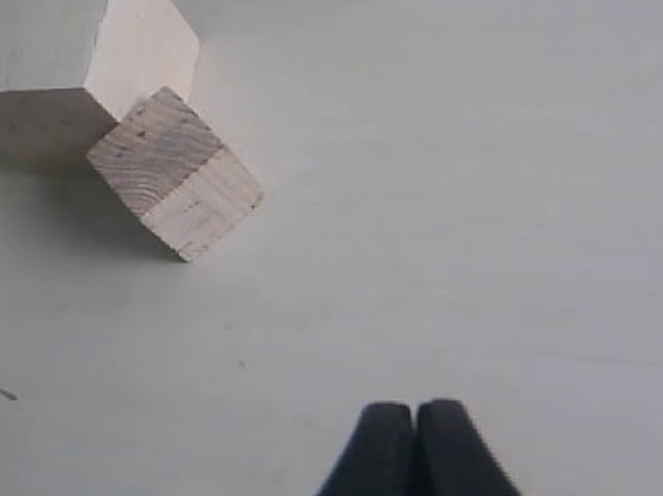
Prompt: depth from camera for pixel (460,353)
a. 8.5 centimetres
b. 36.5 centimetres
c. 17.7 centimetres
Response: b

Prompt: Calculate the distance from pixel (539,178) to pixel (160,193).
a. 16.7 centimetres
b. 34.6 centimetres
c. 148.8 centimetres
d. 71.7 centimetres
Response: a

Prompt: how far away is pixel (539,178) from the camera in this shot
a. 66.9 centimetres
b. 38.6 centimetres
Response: b

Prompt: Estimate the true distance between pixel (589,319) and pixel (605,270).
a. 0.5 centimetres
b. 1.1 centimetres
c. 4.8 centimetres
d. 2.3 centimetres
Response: d

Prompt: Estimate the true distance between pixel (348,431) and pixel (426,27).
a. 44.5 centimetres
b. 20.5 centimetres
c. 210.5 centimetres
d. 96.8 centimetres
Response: b

